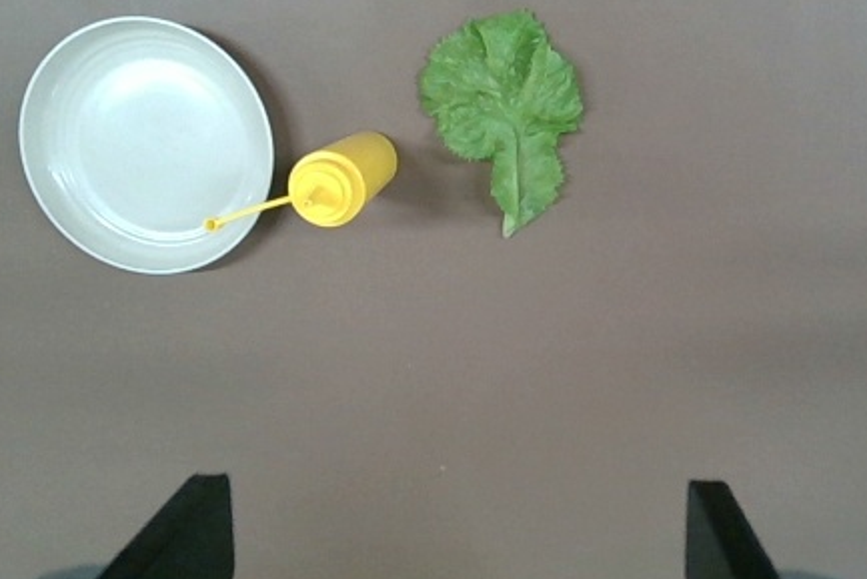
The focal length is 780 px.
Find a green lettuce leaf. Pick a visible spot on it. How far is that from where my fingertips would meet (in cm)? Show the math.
Where the fingertips would meet: at (466, 498), depth ≈ 16.4 cm
Green lettuce leaf: at (497, 87), depth ≈ 58.9 cm
Ahead = object depth - fingertip depth = 58.9 - 16.4 = 42.5 cm
Right of the fingertips ≈ -0.4 cm
Down from the fingertips ≈ -15.7 cm
Total distance = √(ahead² + right² + down²) = √(42.5² + (-0.4)² + (-15.7)²) = 45.3 cm
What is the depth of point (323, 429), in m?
0.67
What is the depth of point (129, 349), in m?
0.65
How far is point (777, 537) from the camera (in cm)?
67.6
